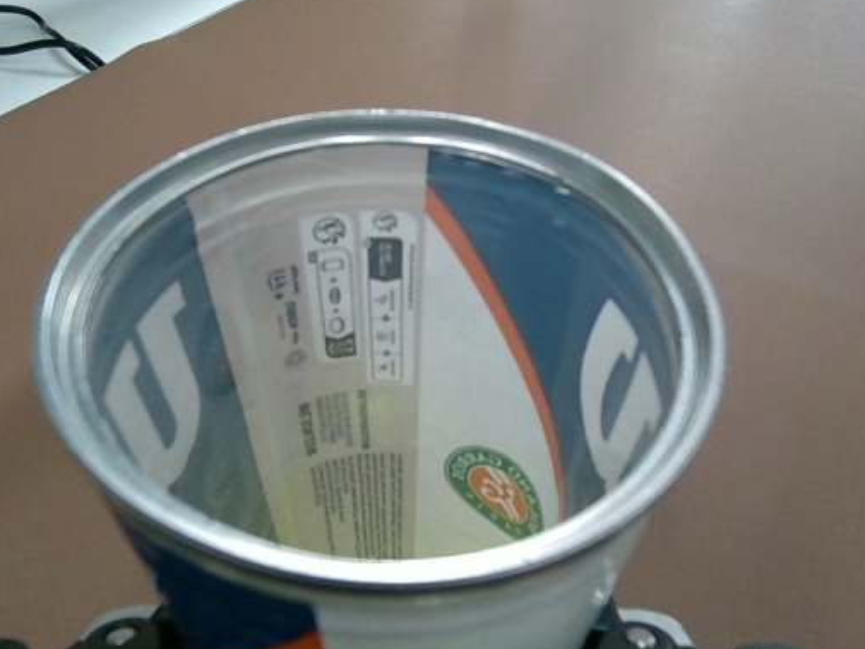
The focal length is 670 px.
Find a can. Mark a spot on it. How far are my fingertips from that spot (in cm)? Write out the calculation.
Where the fingertips would meet: pixel (398, 588), depth ≈ 16.4 cm
Can: pixel (379, 369), depth ≈ 17.3 cm
Forward = object depth - fingertip depth = 17.3 - 16.4 = 0.9 cm
Right of the fingertips ≈ -0.6 cm
Down from the fingertips ≈ -5.4 cm
Total distance = sqrt(forward^2 + right^2 + down^2) = sqrt(0.9^2 + (-0.6)^2 + (-5.4)^2) = 5.5 cm
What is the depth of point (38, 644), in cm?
23.8
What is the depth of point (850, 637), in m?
0.256
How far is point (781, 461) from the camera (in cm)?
30.7
